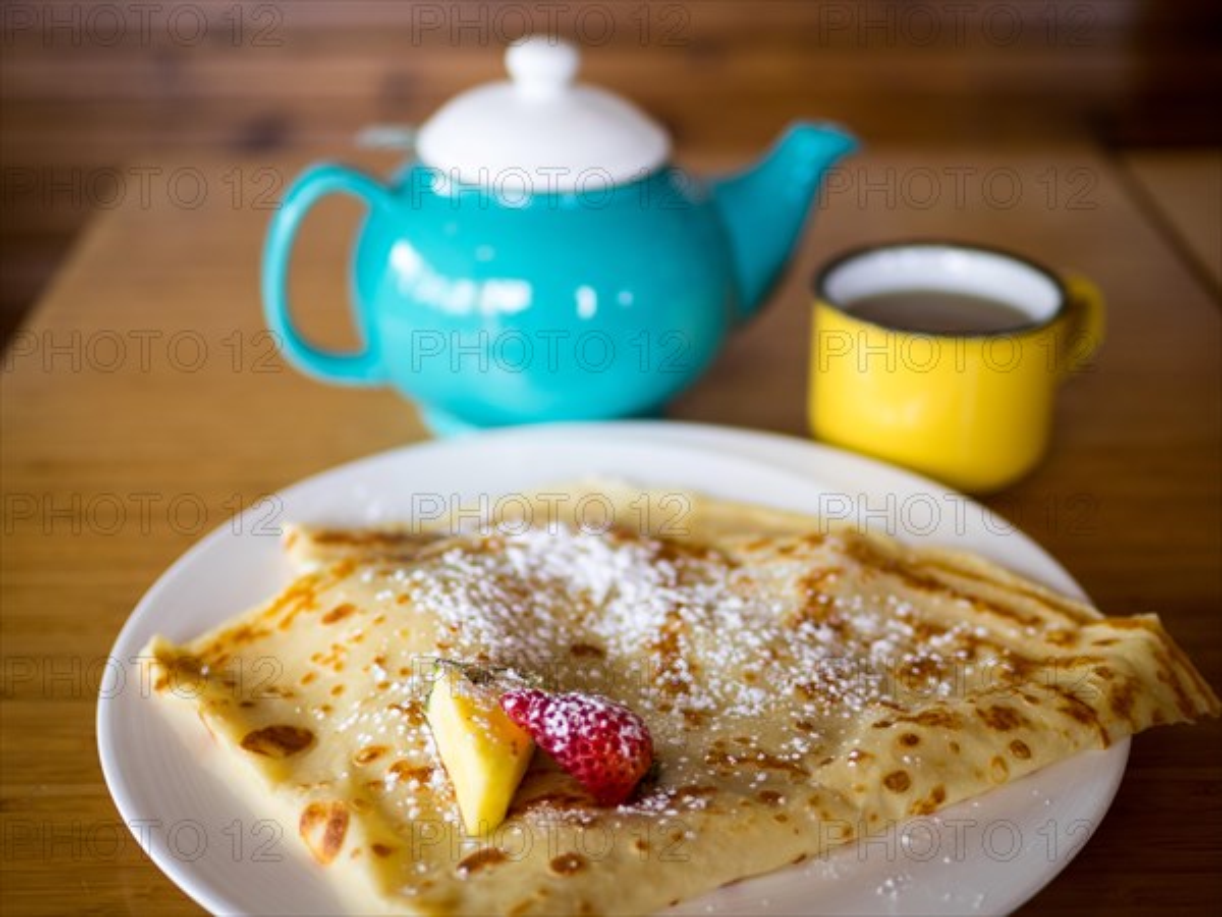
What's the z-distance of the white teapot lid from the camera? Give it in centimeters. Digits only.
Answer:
77.2
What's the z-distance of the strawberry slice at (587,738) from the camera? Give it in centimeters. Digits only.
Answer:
62.7
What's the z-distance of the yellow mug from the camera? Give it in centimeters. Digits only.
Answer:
76.8
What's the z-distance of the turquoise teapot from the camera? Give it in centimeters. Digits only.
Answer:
77.8
